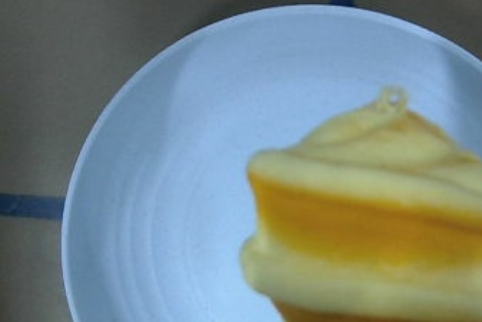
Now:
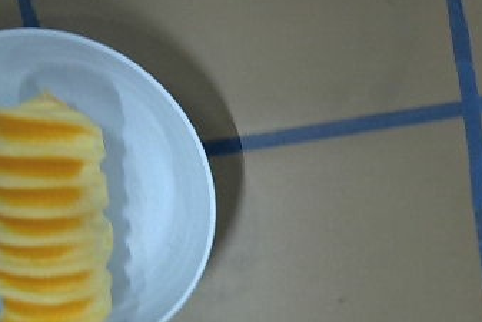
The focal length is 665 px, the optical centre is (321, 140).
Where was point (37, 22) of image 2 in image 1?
[356, 4]
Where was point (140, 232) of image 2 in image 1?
out of view
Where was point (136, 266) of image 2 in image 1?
out of view
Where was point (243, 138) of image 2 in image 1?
out of view
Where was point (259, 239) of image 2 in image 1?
out of view
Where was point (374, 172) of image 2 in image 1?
out of view
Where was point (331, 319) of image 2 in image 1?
out of view
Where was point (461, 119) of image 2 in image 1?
out of view
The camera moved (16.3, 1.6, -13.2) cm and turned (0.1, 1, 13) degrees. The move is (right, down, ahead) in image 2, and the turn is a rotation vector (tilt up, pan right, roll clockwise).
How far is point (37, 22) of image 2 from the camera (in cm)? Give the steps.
In image 1: (356, 4)
Lens distortion: small
With the camera's turn undone = (356, 4) rotated by (-0.1, -1, -13) degrees = (313, 2)
Shift in x = 313 - 37 = 276 px
Pixels from centre = 313 - 321 = -8 px
Depth = (focal length · move right - pixels from centre · move ahead) / shift = (665 · 16.3 - (-8) · (-13.2)) / 276 = (10839.5 - 105.6) / 276 = 10733.9 / 276 = 38.9 cm
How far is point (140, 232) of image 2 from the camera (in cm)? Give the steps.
In image 1: out of view, so can't triangulate
Depth by eye ≈ 41.1 cm
